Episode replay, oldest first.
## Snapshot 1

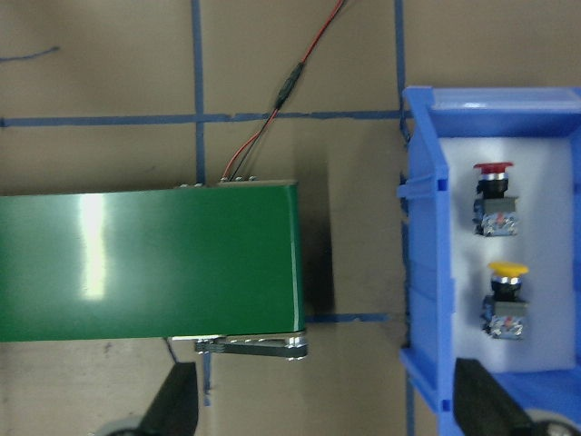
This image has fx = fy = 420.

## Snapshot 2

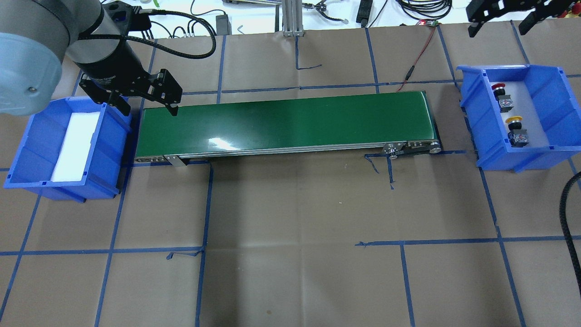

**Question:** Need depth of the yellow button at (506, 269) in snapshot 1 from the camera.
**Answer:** Somewhere near 42.8 cm.

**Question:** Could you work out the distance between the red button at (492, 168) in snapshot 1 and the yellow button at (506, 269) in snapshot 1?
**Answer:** ~10.4 cm

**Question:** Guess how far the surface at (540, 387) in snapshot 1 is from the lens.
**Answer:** Its depth is about 43.8 cm.

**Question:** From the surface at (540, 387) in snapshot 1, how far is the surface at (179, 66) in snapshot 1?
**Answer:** About 52.4 cm apart.

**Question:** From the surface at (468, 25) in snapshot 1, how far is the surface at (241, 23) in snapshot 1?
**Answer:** About 25.8 cm.

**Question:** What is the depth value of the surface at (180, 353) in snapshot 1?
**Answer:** Somewhere near 49.6 cm.

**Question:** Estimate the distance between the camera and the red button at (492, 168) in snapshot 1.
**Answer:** Depth: 42.9 cm.

